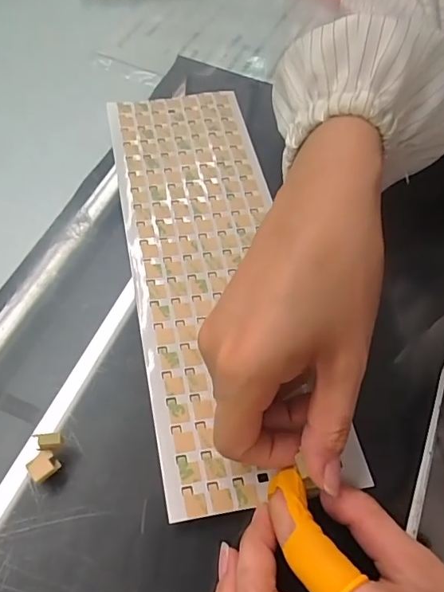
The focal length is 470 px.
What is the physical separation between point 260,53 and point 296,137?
20.2cm

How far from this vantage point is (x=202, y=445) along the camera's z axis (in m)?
0.216

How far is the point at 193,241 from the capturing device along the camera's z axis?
0.932ft

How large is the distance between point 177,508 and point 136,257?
0.142 m

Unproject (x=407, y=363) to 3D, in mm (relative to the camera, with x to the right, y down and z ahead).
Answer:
(160, 63, 424)

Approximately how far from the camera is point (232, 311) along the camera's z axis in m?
0.184

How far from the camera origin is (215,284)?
0.888 feet

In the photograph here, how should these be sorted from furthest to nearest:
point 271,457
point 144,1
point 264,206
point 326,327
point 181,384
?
point 144,1
point 264,206
point 181,384
point 271,457
point 326,327

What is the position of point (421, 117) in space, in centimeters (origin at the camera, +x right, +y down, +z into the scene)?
(8.9, -7.9, 23.0)

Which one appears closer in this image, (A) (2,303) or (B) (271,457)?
(B) (271,457)

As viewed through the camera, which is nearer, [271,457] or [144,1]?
[271,457]

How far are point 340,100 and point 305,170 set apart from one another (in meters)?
0.036

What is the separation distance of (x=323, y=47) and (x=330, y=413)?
6.57 inches

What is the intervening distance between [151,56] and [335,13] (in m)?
0.175

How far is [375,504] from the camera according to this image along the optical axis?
0.194 metres

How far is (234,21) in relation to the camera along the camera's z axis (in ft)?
1.377

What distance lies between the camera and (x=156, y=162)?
0.320 metres

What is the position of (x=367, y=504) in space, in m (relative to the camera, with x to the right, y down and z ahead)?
(0.059, 0.088, 0.193)

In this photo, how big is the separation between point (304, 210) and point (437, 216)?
19.3cm

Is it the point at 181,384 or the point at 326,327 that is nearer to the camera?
the point at 326,327

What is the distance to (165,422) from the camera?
8.70 inches

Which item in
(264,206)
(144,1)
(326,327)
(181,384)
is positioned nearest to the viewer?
(326,327)

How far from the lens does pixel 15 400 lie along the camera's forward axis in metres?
0.963
